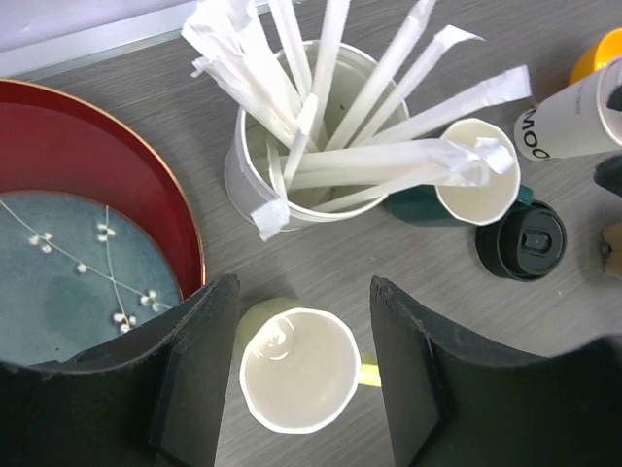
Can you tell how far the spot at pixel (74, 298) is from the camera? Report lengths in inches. The spot at pixel (74, 298) sits about 11.9 in away.
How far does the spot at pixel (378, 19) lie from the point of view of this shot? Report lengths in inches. The spot at pixel (378, 19) sits about 15.9 in away.
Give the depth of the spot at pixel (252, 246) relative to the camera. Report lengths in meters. Roughly 0.358 m.
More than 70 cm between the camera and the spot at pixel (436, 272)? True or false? False.
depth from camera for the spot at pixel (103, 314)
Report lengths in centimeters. Approximately 30.7 cm.
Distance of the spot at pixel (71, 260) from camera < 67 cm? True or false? True.
